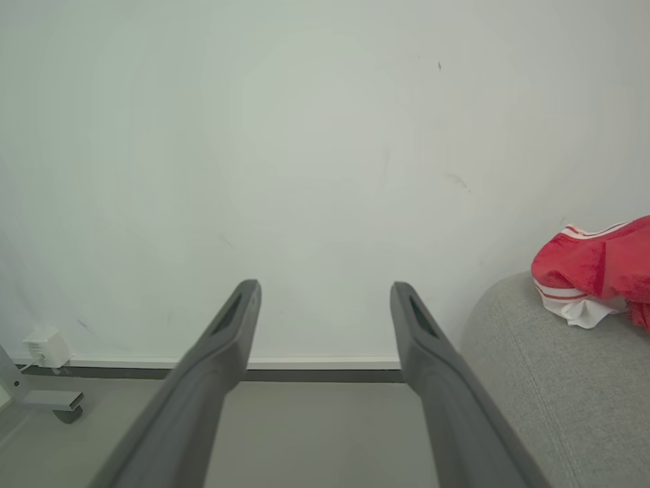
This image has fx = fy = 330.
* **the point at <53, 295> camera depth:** 81 centimeters
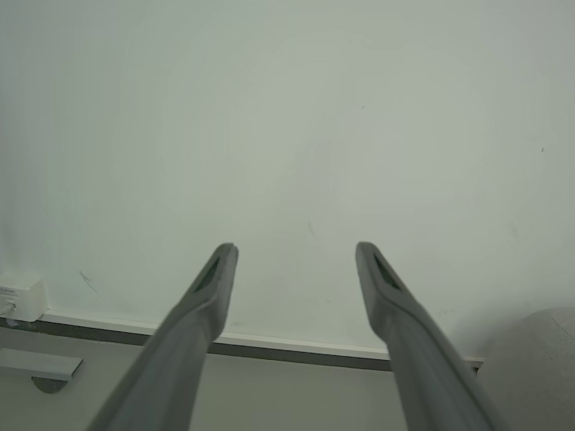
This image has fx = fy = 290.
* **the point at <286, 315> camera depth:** 68 centimeters
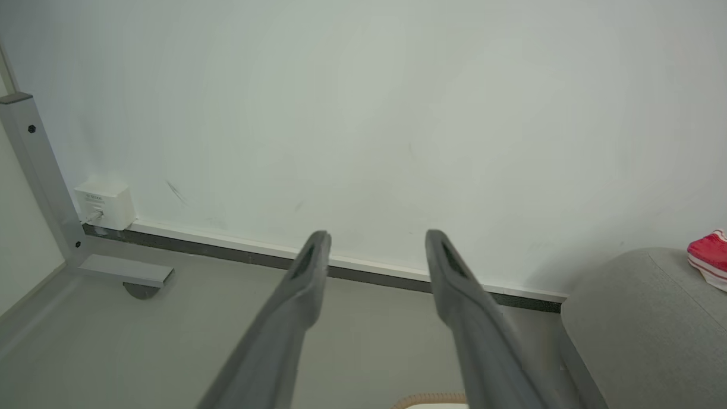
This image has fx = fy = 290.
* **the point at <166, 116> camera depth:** 54 centimeters
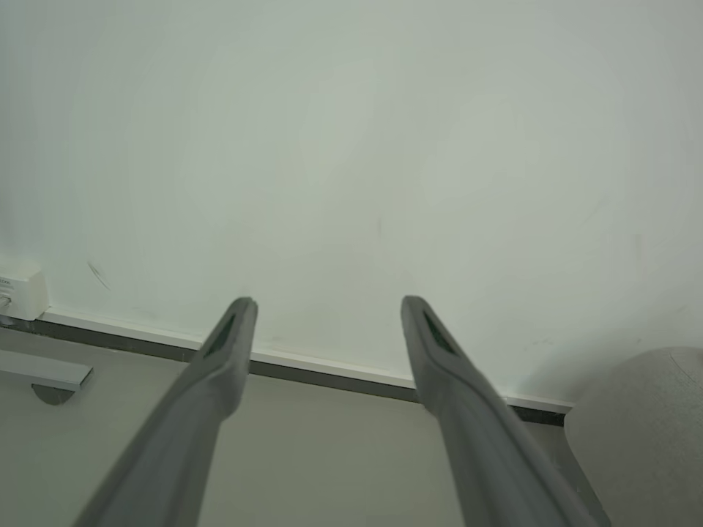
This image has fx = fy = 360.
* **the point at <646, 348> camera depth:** 72 centimeters
